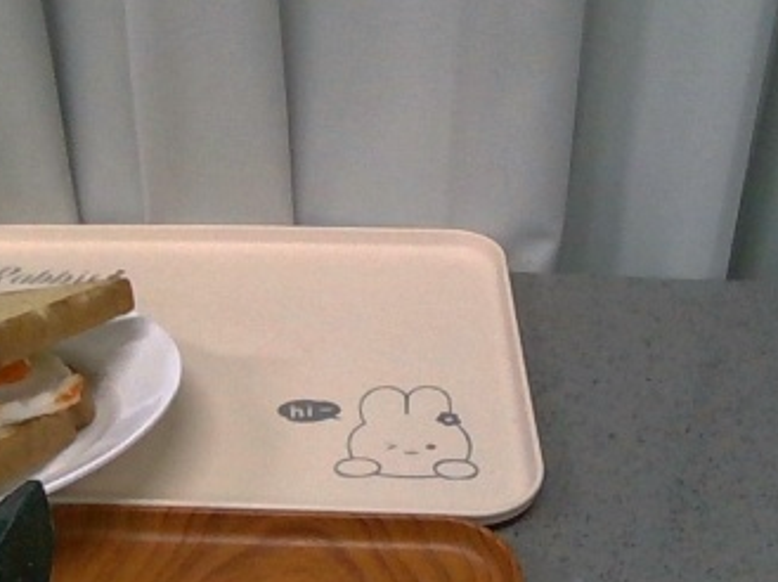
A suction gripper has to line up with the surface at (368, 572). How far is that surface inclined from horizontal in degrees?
about 0 degrees
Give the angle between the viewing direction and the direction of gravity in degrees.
about 59 degrees
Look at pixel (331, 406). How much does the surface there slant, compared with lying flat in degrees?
about 0 degrees
